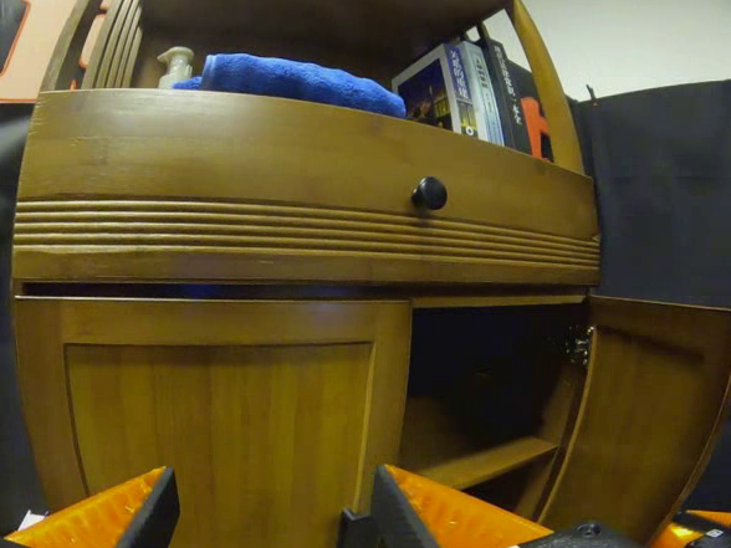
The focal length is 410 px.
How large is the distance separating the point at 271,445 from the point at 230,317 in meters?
0.107

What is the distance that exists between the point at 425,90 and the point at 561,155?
0.237 m

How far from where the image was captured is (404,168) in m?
0.282

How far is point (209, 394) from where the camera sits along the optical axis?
0.727 ft

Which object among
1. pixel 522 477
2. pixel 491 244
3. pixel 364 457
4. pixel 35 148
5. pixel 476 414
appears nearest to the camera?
pixel 35 148

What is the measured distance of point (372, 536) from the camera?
0.261 metres

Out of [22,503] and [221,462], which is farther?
[22,503]

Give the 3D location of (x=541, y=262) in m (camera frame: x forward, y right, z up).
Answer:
(0.348, 0.166, 0.013)

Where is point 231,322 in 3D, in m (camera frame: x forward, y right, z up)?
(0.225, -0.079, -0.033)

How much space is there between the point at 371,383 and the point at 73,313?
0.204 metres

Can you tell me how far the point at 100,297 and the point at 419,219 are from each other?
220mm

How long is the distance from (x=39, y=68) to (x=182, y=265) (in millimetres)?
560

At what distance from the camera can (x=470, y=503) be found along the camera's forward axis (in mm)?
111

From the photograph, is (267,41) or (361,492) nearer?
(361,492)

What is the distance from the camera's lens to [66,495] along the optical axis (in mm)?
166

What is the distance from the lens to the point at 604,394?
371 millimetres

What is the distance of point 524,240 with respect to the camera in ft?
1.104

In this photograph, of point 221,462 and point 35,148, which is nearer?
point 35,148

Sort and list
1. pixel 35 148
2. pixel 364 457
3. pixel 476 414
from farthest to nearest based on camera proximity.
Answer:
pixel 476 414
pixel 364 457
pixel 35 148

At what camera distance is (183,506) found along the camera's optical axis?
211mm

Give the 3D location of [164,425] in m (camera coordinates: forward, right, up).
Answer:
(0.207, -0.121, -0.108)

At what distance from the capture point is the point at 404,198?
28.1cm

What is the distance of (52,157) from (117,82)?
340mm
